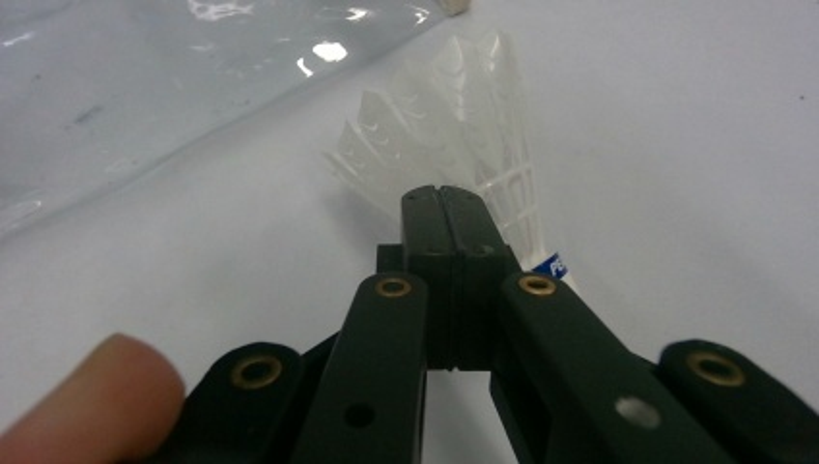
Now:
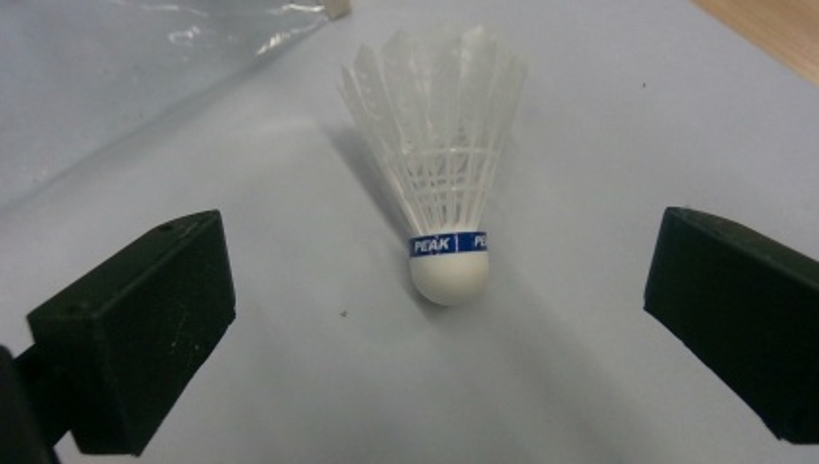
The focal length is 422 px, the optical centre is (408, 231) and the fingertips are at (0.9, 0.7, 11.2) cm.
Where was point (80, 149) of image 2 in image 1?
[182, 134]
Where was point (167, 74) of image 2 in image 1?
[274, 64]
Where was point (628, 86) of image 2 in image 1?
[783, 98]
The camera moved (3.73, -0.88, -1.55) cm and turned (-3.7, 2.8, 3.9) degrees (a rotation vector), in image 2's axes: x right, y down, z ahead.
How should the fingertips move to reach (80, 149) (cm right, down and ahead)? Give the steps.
Same point in image 1: (182, 134)
Lens distortion: small
Corrected for the turn = (182, 134) rotated by (3.7, -2.8, -3.9) degrees = (143, 119)
Shift in x = 143 - 80 = 63 px
Pixels from centre = 143 - 408 = -265 px
Depth = (focal length * move right - pixels from centre * move ahead) / shift = (422 * 3.73 - (-265) * (-1.55)) / 63 = (1574.06 - 410.75) / 63 = 1163.31 / 63 = 18.5 cm
Right of the camera: about -14.6 cm
Down from the camera: about -3.6 cm
From the fingertips = (right, down, depth) - fingertips = (-14.6, -3.6, 18.5) - (0.9, 0.7, 11.2) = (-15.5, -4.3, 7.3) cm
Between the fingers? no
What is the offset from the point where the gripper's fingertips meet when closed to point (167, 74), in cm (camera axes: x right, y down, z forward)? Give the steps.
Same point in image 1: (274, 64)
Lens distortion: small
Corrected for the turn = (274, 64) rotated by (3.7, -2.8, -3.9) degrees = (234, 39)
Shift in x = 234 - 167 = 67 px
Pixels from centre = 234 - 408 = -174 px
Depth = (focal length * move right - pixels from centre * move ahead) / shift = (422 * 3.73 - (-174) * (-1.55)) / 67 = (1574.06 - 269.7) / 67 = 1304.36 / 67 = 19.5 cm
Right of the camera = (x - centre x) * depth / focal length = (167 - 408) * 19.5 / 422 = -11.1 cm
Down from the camera = (y - centre y) * depth / focal length = (74 - 231) * 19.5 / 422 = -7.3 cm
From the fingertips = (right, down, depth) - fingertips = (-11.1, -7.3, 19.5) - (0.9, 0.7, 11.2) = (-12.0, -8.0, 8.3) cm
Between the fingers? no
